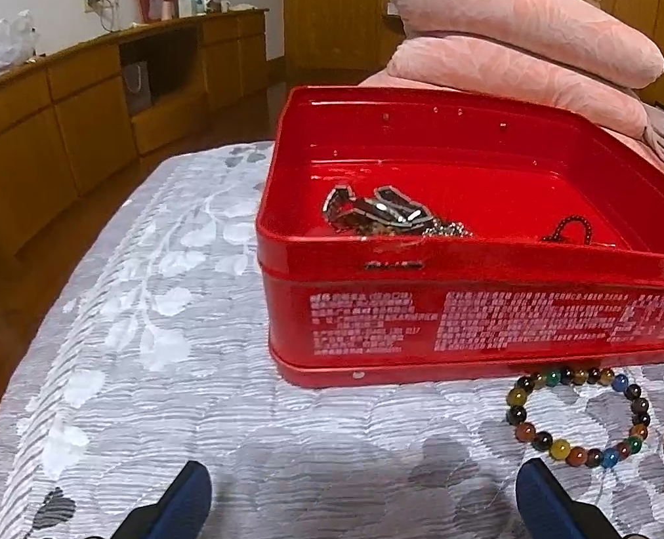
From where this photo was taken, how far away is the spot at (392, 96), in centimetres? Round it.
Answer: 30 centimetres
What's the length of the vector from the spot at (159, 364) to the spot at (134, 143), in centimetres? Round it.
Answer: 175 centimetres
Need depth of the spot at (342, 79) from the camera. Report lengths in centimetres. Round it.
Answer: 301 centimetres
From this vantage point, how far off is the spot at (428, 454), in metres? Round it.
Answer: 0.13 metres
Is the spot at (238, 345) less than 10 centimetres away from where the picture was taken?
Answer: no
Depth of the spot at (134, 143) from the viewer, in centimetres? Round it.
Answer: 159 centimetres
